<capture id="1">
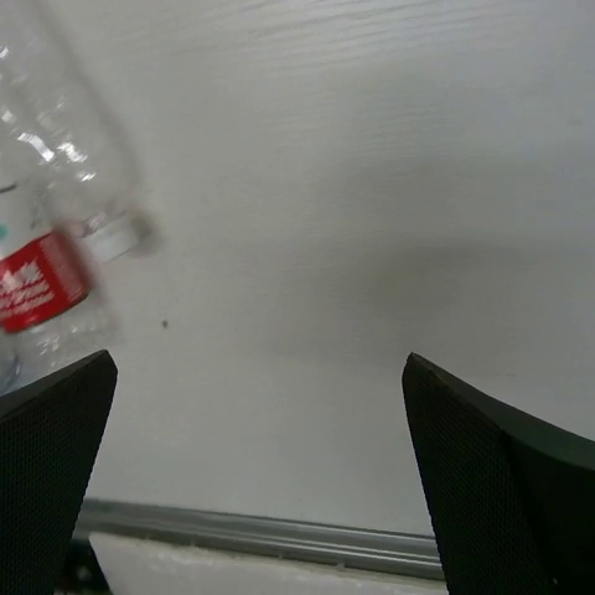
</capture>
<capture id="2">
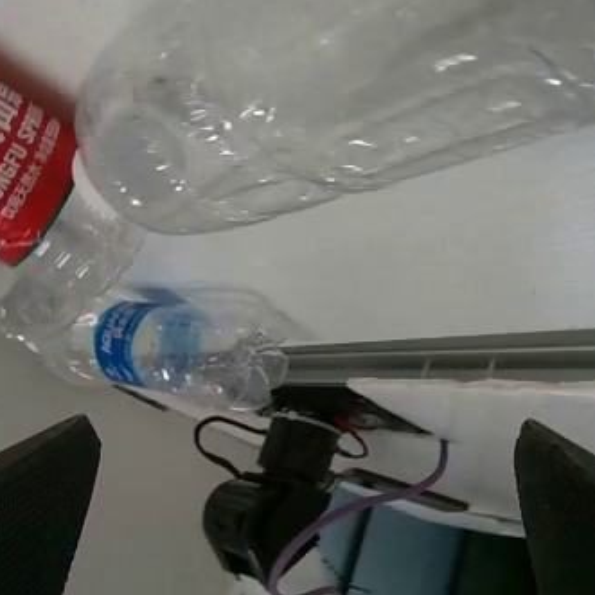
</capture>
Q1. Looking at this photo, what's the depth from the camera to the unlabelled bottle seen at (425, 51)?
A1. 19 cm.

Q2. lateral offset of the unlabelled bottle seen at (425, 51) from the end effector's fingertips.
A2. 3 cm to the right.

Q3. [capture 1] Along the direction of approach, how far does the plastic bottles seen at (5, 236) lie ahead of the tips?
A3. 15 cm.

